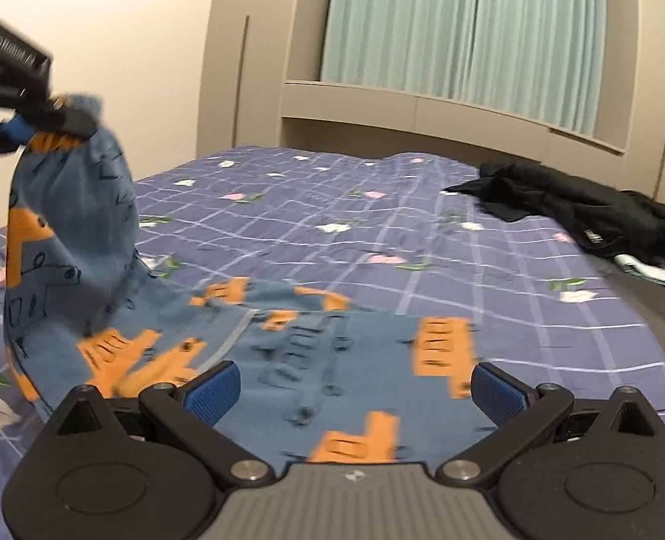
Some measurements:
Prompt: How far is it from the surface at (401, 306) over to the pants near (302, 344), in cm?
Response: They're about 11 centimetres apart.

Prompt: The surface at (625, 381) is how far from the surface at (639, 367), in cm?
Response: Estimated: 3 centimetres.

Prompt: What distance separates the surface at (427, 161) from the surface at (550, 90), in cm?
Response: I'd say 137 centimetres.

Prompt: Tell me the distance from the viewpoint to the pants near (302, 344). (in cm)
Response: 24 centimetres from the camera.

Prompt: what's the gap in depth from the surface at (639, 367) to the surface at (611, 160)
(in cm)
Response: The surface at (611, 160) is farther by 116 centimetres.

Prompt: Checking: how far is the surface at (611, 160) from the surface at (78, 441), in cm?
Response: The distance is about 208 centimetres.

